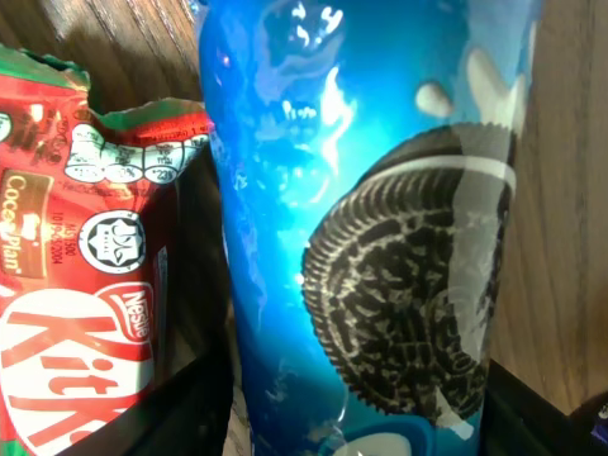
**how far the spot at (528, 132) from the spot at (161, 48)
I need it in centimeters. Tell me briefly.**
Around 7.7 centimetres, point to point.

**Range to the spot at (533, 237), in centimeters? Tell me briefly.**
9.8 centimetres.

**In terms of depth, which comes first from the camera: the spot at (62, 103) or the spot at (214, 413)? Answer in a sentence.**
Pretty sure it's the spot at (62, 103).

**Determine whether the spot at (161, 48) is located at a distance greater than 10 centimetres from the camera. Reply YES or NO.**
NO

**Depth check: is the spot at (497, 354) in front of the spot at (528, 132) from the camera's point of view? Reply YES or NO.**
NO

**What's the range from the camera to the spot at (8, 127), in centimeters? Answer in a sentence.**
The camera is 6.4 centimetres from the spot at (8, 127).

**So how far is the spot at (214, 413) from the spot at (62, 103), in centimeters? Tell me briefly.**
Roughly 6.3 centimetres.

